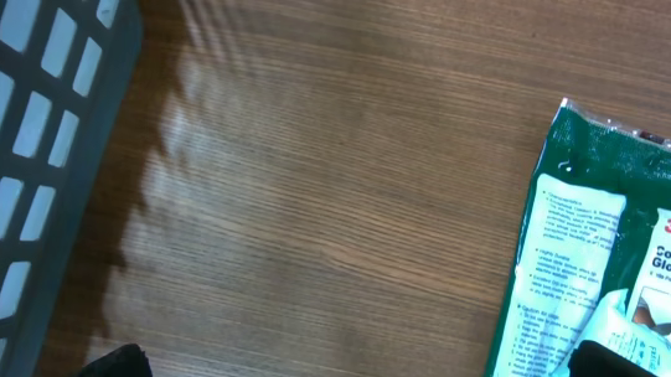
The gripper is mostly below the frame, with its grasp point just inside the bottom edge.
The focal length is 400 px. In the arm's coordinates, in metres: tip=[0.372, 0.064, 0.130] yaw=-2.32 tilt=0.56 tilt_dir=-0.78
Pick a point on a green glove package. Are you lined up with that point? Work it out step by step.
Green glove package: at (636, 231)
Going straight down, the gripper lands at: (355, 306)
Error right in the image ≈ 0.162 m
Error up in the image ≈ 0.044 m
Image right, in the arm's axes = (cos(yaw), sin(yaw)) = (cos(-2.32), sin(-2.32)) = (-0.681, -0.732)
Image up, in the arm's axes = (-sin(yaw), cos(yaw)) = (0.732, -0.681)
Move = error right · image right + error up · image up = 0.162 · (-0.681, -0.732) + 0.044 · (0.732, -0.681) = (-0.078, -0.149) m
Target = tip + move = (0.372, 0.064) + (-0.078, -0.149) = (0.294, -0.085) m
Distance to move = √((-0.078)² + (-0.149)²) = 0.168 m
Lined up (within 0.02 m)? 0.168 ≥ 0.02, so no
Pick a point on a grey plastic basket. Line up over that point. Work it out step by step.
Grey plastic basket: at (50, 48)
Going straight down, the gripper lands at: (355, 306)
Error right in the image ≈ -0.128 m
Error up in the image ≈ 0.112 m
Image right, in the arm's axes = (cos(yaw), sin(yaw)) = (cos(-2.32), sin(-2.32)) = (-0.681, -0.732)
Image up, in the arm's axes = (-sin(yaw), cos(yaw)) = (0.732, -0.681)
Move = error right · image right + error up · image up = -0.128 · (-0.681, -0.732) + 0.112 · (0.732, -0.681) = (0.169, 0.017) m
Target = tip + move = (0.372, 0.064) + (0.169, 0.017) = (0.541, 0.081) m
Distance to move = √(0.169² + 0.017²) = 0.170 m
Already lined up (within 0.02 m)? 0.170 ≥ 0.02, so no
